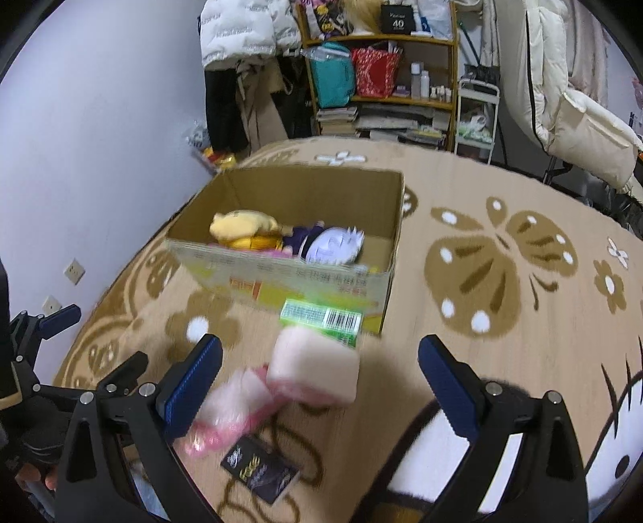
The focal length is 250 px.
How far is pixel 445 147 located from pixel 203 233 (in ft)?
3.93

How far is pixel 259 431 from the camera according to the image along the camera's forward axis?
0.658 ft

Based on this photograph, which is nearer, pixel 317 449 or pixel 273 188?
pixel 317 449

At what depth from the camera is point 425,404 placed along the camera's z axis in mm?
200

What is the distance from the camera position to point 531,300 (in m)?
0.24

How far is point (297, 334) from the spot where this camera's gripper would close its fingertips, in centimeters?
7.4

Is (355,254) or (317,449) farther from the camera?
(355,254)

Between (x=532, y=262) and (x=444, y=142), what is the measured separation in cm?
100.1

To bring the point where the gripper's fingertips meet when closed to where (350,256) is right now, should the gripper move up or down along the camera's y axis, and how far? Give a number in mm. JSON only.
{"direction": "up", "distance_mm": 48}

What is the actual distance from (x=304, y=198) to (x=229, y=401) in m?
0.26

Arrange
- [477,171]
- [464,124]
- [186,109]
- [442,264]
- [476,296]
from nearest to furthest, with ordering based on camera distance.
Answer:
[476,296]
[442,264]
[477,171]
[464,124]
[186,109]

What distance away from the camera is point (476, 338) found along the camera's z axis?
0.23 meters

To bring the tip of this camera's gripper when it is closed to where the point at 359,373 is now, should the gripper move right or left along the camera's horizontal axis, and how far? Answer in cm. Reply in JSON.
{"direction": "right", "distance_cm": 3.8}

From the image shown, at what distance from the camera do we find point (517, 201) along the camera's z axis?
1.197 ft

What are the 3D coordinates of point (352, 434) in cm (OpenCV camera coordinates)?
(3.0, 15.5, 19.2)

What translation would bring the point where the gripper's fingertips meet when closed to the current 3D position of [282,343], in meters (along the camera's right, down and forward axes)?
(-0.032, 0.026, 0.067)

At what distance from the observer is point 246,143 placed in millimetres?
1103

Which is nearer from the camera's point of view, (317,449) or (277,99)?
(317,449)

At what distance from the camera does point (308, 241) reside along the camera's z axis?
28.5 centimetres

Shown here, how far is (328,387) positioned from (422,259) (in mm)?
207

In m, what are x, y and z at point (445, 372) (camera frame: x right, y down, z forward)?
(0.047, 0.039, 0.078)

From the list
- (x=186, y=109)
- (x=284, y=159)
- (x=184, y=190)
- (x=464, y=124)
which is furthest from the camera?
(x=184, y=190)

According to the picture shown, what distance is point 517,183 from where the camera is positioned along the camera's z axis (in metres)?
0.41

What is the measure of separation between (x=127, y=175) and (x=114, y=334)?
0.94m

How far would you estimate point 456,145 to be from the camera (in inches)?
36.51

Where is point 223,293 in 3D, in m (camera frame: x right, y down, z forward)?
(-0.121, 0.033, 0.294)

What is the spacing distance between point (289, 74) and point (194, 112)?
540 millimetres
